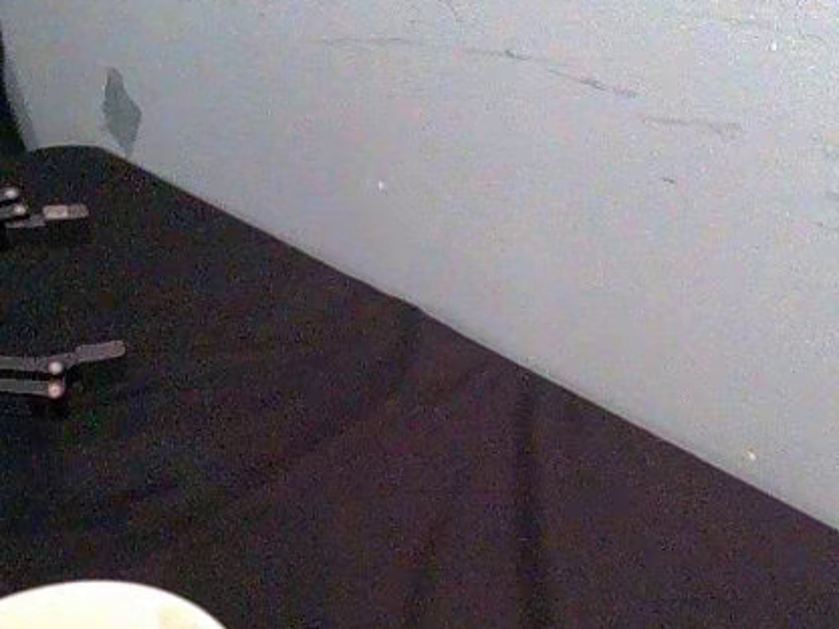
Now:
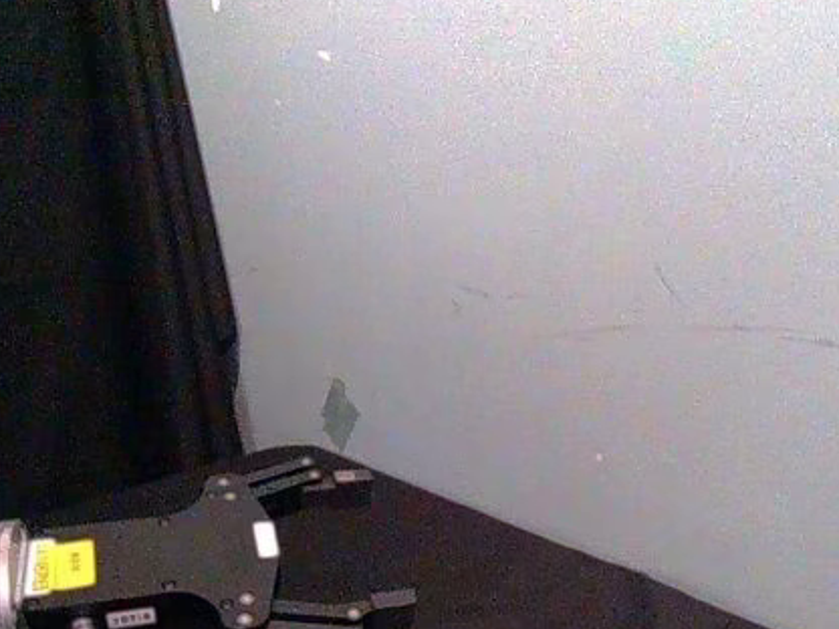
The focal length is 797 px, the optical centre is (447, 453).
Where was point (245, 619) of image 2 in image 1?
out of view
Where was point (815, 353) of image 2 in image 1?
[579, 93]
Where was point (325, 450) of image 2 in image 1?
[106, 153]
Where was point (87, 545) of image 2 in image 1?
out of view
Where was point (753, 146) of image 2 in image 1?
out of view
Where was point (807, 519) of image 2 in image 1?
[561, 265]
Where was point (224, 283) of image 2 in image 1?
out of view
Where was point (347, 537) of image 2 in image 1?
[122, 258]
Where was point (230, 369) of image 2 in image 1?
out of view
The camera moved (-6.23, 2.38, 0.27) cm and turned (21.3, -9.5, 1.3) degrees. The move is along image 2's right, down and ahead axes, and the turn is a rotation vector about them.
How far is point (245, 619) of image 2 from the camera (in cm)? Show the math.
In image 1: out of view, so can't triangulate
Depth by eye ≈ 30.0 cm
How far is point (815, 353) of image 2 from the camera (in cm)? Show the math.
In image 1: (579, 93)
Lens distortion: small
Without the rotation = (579, 93) rotated by (-21.3, 9.5, -1.3) degrees = (698, 400)
Parallax in x = 698 - 815 = -117 px
Pixels from centre = 698 - 447 = 251 px
Depth = (focal length * move right - pixels from centre * move ahead) / parallax = (797 * (-6.23) - 251 * 0.27) / (-117) = (-4965.31 - 67.77) / (-117) = -5033.08 / (-117) = 43.0 cm
